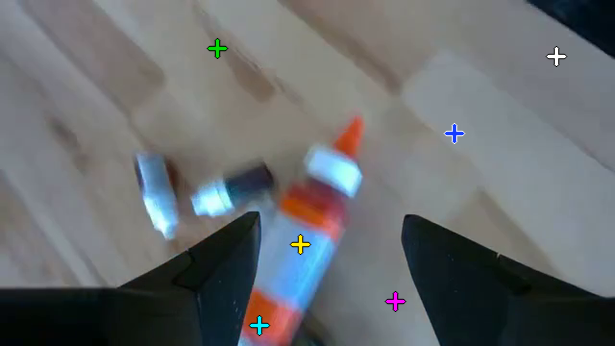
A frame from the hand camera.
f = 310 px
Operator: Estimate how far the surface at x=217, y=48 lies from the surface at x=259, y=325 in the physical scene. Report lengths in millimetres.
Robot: 171
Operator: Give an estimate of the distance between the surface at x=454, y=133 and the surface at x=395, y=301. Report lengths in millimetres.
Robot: 98
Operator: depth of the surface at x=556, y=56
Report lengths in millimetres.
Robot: 173
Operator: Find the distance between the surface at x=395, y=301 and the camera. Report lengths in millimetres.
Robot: 166
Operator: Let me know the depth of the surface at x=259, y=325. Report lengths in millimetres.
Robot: 143
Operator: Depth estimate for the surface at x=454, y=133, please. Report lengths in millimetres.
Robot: 175
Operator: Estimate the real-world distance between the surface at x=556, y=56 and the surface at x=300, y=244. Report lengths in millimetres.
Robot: 176
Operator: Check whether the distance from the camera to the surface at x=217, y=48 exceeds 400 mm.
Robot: No.
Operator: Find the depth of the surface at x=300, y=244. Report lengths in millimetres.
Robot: 146
